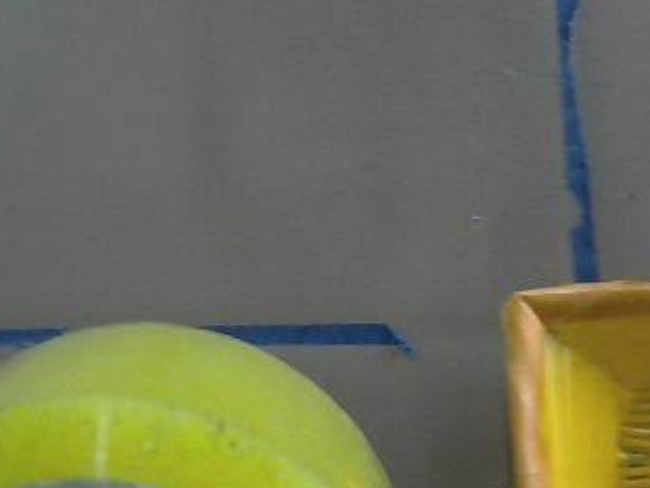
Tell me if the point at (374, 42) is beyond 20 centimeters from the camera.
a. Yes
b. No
a. Yes
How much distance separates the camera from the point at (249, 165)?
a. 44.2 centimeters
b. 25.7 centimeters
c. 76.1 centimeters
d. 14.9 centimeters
a. 44.2 centimeters
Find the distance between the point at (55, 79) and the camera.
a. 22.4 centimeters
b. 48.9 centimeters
b. 48.9 centimeters
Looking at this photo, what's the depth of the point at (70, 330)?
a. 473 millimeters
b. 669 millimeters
a. 473 millimeters
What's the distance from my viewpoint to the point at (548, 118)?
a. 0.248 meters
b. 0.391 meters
b. 0.391 meters
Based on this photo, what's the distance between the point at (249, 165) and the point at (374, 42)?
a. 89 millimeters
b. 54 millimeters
a. 89 millimeters
